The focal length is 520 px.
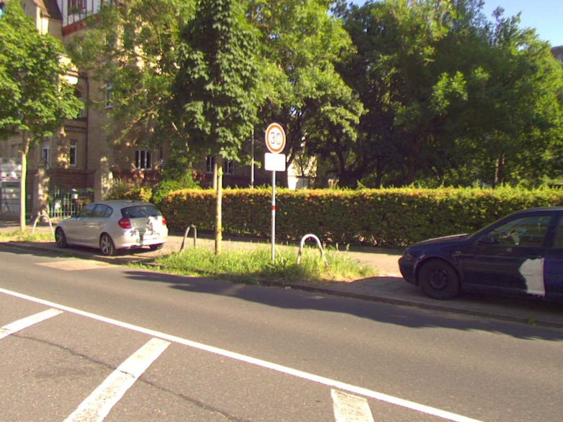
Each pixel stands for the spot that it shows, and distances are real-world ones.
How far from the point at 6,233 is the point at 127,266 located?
11.5 m

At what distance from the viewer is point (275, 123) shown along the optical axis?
1061cm

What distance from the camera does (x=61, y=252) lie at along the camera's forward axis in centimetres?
1454

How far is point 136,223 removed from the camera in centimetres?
1329

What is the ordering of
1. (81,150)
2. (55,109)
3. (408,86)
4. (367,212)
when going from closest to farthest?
(367,212) < (55,109) < (408,86) < (81,150)

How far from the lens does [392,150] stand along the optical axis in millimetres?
30824

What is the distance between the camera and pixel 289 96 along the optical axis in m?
20.3

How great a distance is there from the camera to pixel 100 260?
13.3 meters

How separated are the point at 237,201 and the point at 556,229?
1108cm

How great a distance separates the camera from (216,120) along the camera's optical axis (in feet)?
37.2

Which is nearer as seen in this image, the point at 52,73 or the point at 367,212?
the point at 367,212

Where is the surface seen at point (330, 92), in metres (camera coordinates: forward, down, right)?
(24.20, -5.42, 2.27)

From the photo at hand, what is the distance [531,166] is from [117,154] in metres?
33.5

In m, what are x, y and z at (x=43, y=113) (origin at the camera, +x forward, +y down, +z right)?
(17.40, -3.28, -8.27)

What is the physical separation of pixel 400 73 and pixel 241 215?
20.3 m

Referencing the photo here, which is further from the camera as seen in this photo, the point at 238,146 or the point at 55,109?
the point at 55,109

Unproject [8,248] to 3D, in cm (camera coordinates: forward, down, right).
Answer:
(1615, 118, -875)

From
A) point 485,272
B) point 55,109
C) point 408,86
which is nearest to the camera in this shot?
point 485,272

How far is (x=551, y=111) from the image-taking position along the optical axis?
138 feet

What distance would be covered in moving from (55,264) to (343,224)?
7.57 meters

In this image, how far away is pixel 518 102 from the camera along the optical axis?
26.1 m

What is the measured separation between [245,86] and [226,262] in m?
3.96

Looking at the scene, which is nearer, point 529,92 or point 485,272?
point 485,272
